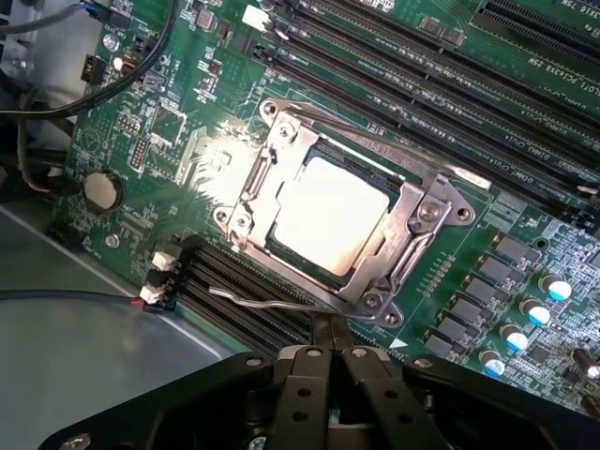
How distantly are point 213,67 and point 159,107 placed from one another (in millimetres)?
35

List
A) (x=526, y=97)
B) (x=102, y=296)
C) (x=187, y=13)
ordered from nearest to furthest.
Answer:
(x=526, y=97) → (x=187, y=13) → (x=102, y=296)

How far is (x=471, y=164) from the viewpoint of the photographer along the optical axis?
0.145m

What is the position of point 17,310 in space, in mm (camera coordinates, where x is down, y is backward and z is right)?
(35, -158, -123)

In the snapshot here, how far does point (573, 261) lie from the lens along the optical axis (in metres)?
0.144

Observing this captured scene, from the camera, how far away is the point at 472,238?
0.500 ft

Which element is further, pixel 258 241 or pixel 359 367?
pixel 258 241

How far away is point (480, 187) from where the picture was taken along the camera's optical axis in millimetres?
147

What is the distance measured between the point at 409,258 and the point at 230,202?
0.286ft

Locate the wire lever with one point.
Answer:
[260,304]

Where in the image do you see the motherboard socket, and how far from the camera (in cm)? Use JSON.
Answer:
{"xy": [265, 159], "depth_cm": 16.3}

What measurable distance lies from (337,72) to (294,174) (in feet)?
0.150

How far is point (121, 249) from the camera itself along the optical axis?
20.5 cm

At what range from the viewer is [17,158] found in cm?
21.7

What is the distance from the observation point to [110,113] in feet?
0.616

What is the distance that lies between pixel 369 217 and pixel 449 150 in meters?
0.041

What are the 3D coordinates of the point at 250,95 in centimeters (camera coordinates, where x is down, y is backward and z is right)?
(-6.0, -16.6, -2.2)

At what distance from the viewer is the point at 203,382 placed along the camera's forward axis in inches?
3.65

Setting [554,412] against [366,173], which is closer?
[554,412]

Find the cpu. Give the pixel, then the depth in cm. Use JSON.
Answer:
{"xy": [330, 211], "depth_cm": 15.9}
